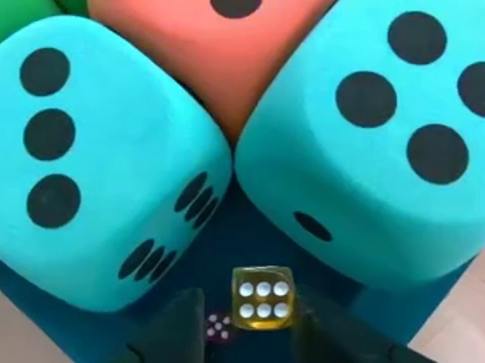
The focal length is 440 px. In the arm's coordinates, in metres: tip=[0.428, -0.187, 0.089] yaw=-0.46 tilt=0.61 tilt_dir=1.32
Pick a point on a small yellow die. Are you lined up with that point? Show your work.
Small yellow die: pixel (265, 296)
Going straight down, the gripper lands at: (255, 311)
Error right in the picture ≈ 0.003 m
Error up in the picture ≈ 0.003 m
Picture right, in the arm's axes = (cos(yaw), sin(yaw)) = (cos(-0.46), sin(-0.46)) = (0.896, -0.444)
Picture up, in the arm's axes = (-sin(yaw), cos(yaw)) = (0.444, 0.896)
Move = error right × picture right + error up × picture up = 0.003 × (0.896, -0.444) + 0.003 × (0.444, 0.896) = (0.004, 0.001) m
Goal = tip + move = (0.428, -0.187) + (0.004, 0.001) = (0.432, -0.186) m
Distance to move = √(0.004² + 0.001²) = 0.004 m
Lined up (within 0.02 m)? 0.004 < 0.02, so yes
